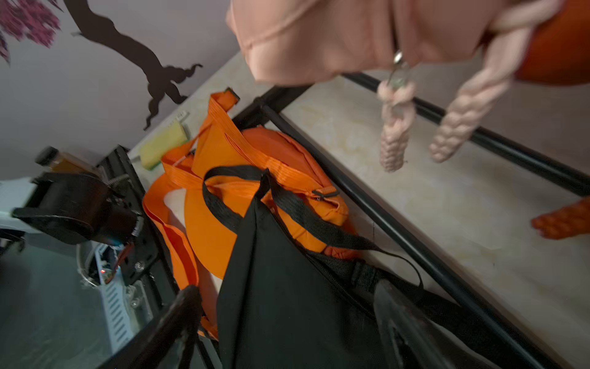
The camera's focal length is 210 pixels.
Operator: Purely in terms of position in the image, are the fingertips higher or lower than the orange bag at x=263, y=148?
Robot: lower
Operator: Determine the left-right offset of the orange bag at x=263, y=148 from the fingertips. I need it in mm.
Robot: 43 left
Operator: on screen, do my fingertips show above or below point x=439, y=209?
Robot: below
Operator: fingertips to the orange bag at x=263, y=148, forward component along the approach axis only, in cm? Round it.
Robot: 26
